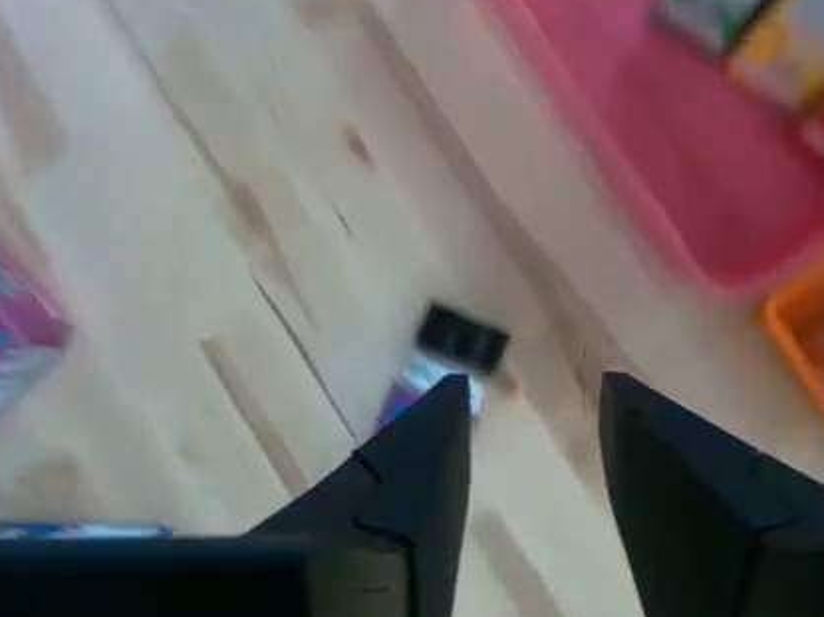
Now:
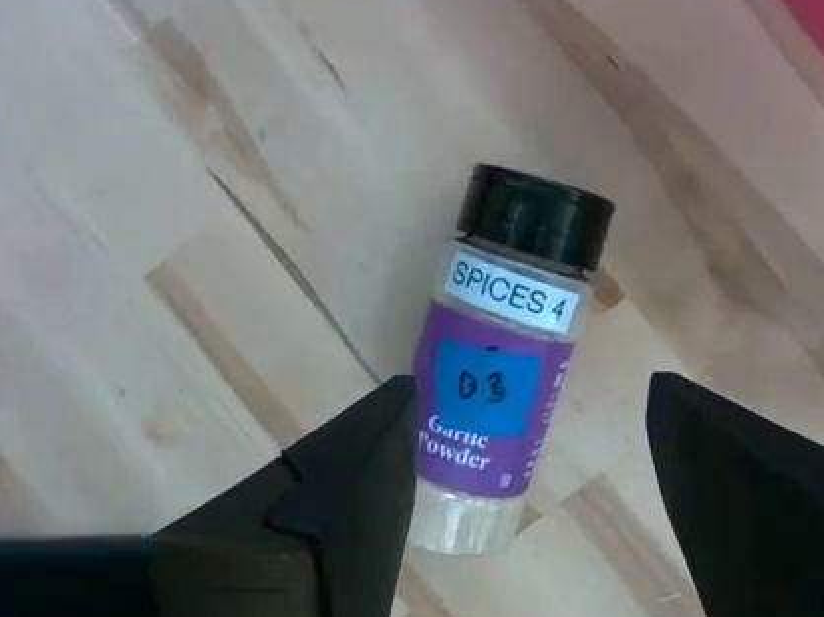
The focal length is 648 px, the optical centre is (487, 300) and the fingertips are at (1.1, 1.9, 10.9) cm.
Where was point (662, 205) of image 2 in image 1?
[547, 334]
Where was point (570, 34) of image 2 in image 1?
[499, 219]
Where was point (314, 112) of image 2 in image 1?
[332, 252]
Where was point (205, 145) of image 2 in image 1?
[255, 265]
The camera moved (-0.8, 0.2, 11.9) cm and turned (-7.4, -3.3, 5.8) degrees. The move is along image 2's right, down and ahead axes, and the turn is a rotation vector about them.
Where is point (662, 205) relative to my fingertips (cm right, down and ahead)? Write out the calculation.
Same point in image 1: (547, 334)
Lens distortion: small
With the camera's turn undone = (547, 334) rotated by (7.4, 3.3, -5.8) degrees = (584, 242)
Parallax in x = 584 - 662 = -78 px
Pixels from centre = 584 - 487 = 97 px
Depth = (focal length × move right - pixels from centre × move ahead) / parallax = (648 × (-0.8) - 97 × 11.9) / (-78) = (-518.4 - 1154.3) / (-78) = -1672.7 / (-78) = 21.4 cm
Right of the camera = (x - centre x) × depth / focal length = (662 - 487) × 21.4 / 648 = 5.8 cm
Down from the camera = (y - centre y) × depth / focal length = (205 - 300) × 21.4 / 648 = -3.1 cm
Offset = (right, down, depth) - fingertips = (5.8, -3.1, 21.4) - (1.1, 1.9, 10.9) = (4.7, -5.0, 10.5) cm
Would the fingertips close on that exact spot? no
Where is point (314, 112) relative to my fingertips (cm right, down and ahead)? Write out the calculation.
Same point in image 1: (332, 252)
Lens distortion: small
With the camera's turn undone = (332, 252) rotated by (7.4, 3.3, -5.8) degrees = (360, 182)
Parallax in y = 182 - 112 = 70 px
Pixels from centre = 182 - 300 = -118 px
Depth = (focal length × move down - pixels from centre × move ahead) / parallax = (648 × 0.2 - (-118) × 11.9) / 70 = (129.6 - (-1404.2)) / 70 = 1533.8 / 70 = 21.9 cm
Right of the camera = (x - centre x) × depth / focal length = (314 - 487) × 21.9 / 648 = -5.8 cm
Down from the camera = (y - centre y) × depth / focal length = (112 - 300) × 21.9 / 648 = -6.4 cm
Offset = (right, down, depth) - fingertips = (-5.8, -6.4, 21.9) - (1.1, 1.9, 10.9) = (-6.9, -8.3, 11.0) cm
Would the fingertips close on that exact spot? no
